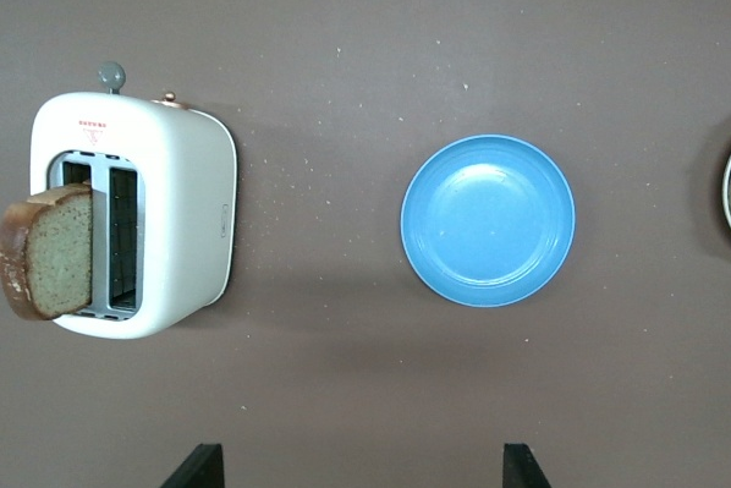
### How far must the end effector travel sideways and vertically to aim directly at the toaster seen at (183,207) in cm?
left by 18.6 cm / up by 10.0 cm

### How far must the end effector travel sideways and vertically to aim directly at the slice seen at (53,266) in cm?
left by 26.9 cm / up by 5.0 cm

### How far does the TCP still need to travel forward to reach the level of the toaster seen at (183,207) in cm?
about 28.2 cm

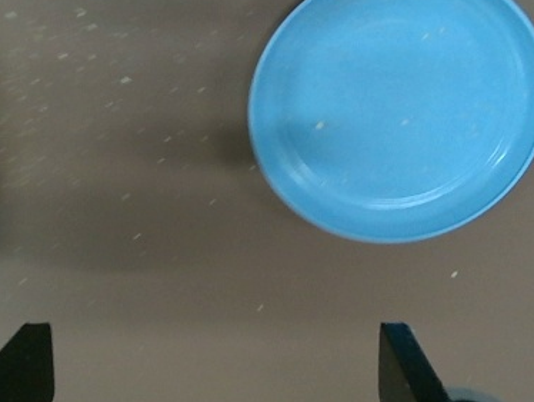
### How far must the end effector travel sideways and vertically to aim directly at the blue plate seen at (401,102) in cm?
right by 11.3 cm / up by 5.9 cm

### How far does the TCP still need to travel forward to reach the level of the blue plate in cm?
about 22.6 cm

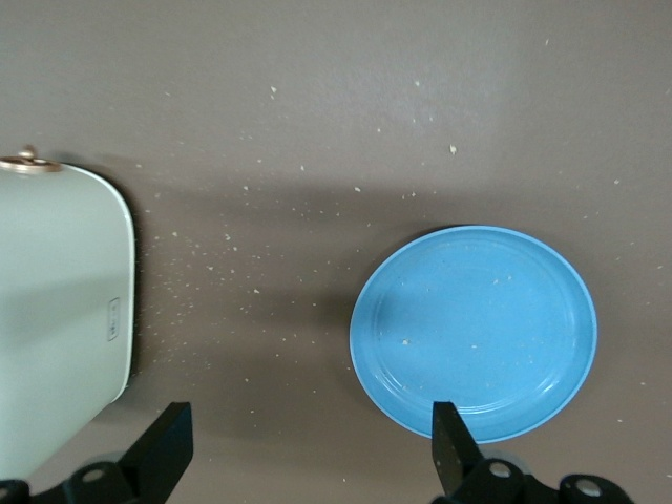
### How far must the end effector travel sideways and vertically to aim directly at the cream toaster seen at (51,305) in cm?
left by 18.1 cm / up by 2.1 cm

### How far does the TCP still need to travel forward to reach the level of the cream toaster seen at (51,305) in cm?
about 10.5 cm

